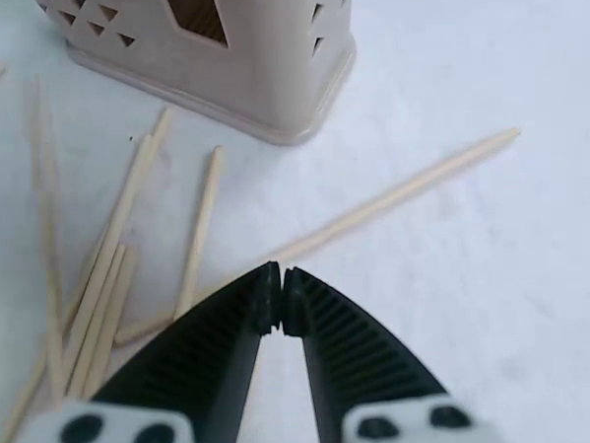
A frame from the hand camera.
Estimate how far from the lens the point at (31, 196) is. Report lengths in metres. 0.211
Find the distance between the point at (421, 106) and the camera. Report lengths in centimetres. 21.4
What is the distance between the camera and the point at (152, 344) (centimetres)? 9.9
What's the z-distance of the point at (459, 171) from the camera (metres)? 0.202
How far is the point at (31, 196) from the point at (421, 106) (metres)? 0.190
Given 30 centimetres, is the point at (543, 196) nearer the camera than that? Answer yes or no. yes
